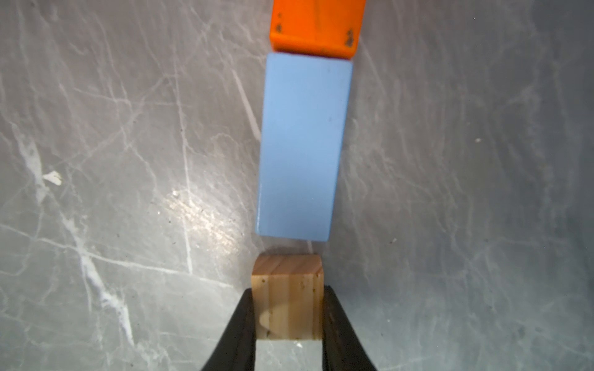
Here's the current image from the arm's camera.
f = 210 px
Sideways and up-down adjustment to point the claw at the wood block located at [287, 276]?
Answer: 0.2 cm left, 1.8 cm up
Is the fingertip distance to the light blue block located at [302, 144] shorter than 3 cm?
(a) No (b) Yes
Answer: (a)
